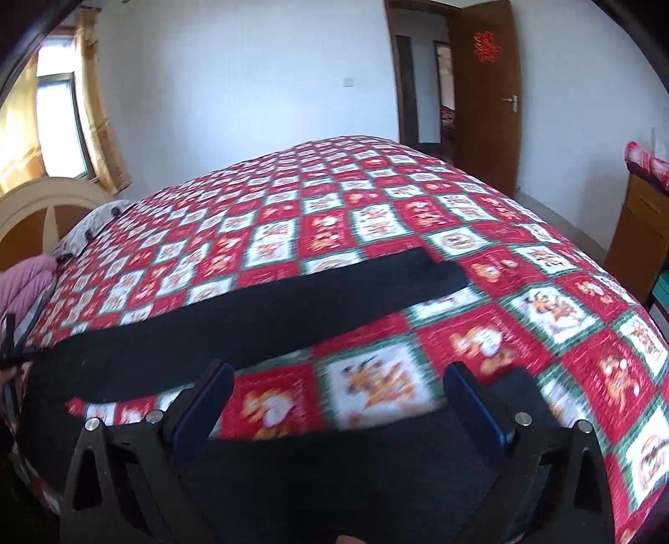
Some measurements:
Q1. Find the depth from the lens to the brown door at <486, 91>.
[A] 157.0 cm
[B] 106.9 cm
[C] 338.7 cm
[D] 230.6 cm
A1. A

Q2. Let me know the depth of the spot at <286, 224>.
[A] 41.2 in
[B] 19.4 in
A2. B

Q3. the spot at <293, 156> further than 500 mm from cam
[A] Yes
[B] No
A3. A

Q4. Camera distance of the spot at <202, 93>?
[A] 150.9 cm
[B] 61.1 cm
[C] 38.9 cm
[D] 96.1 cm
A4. A

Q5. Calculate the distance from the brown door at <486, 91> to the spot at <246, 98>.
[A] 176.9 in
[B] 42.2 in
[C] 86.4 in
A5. C

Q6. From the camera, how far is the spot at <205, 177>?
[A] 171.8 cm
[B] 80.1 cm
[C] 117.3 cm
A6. C

